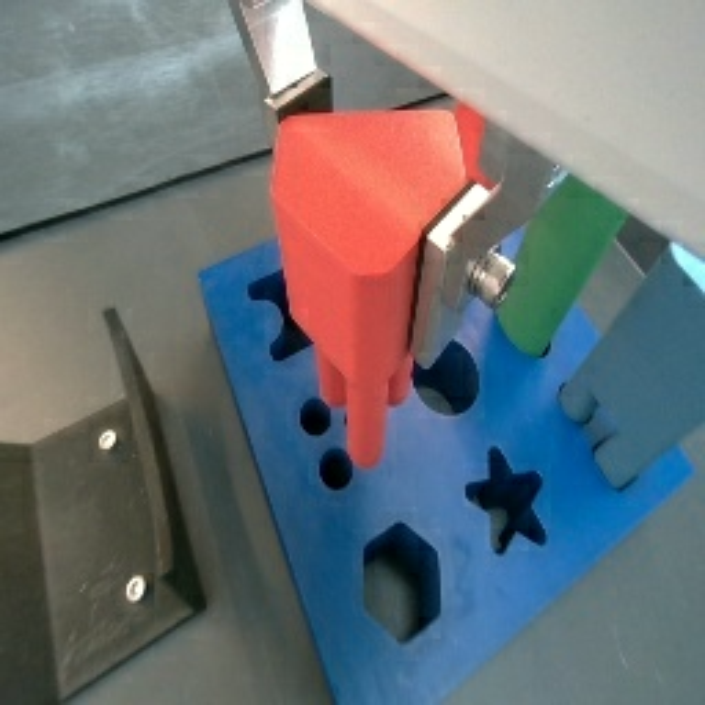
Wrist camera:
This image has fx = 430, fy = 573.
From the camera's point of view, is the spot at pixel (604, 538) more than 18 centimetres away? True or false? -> True.
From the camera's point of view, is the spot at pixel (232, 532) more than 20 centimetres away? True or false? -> True.
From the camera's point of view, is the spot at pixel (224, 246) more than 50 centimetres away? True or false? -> False.
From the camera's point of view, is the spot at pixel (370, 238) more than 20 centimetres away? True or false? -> False.
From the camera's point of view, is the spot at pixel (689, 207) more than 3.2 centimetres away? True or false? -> True.
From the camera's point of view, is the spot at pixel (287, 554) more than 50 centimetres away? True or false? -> False.
